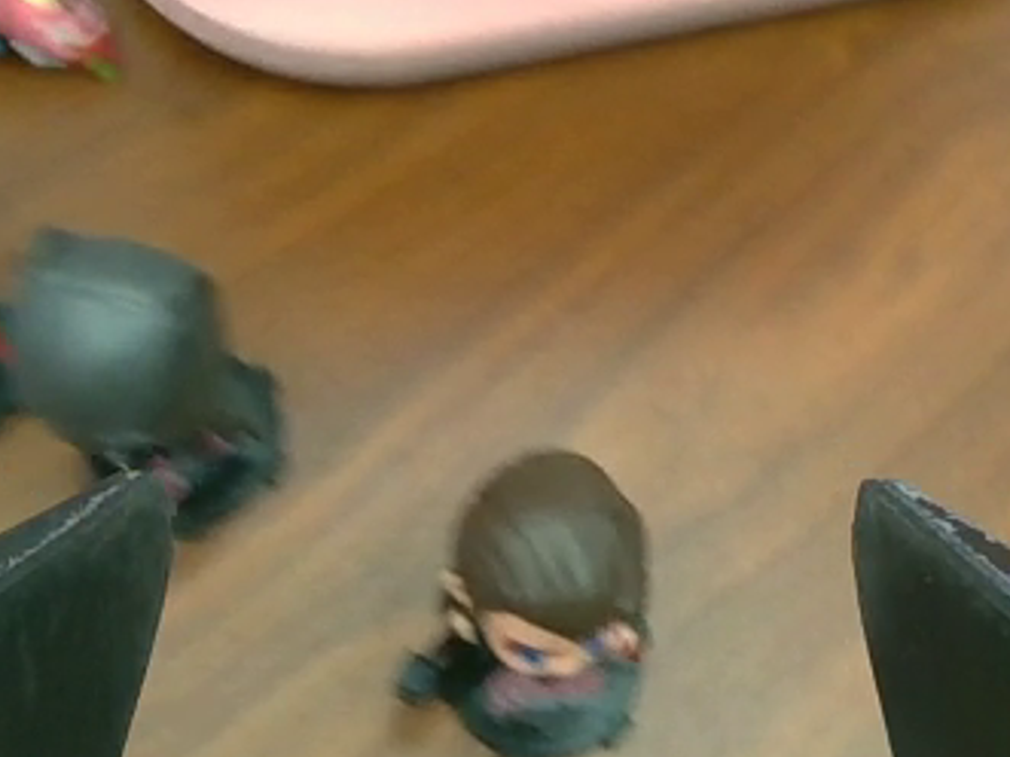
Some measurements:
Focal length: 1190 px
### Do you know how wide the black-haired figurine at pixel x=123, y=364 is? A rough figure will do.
4 centimetres

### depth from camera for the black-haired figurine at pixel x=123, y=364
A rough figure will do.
25 centimetres

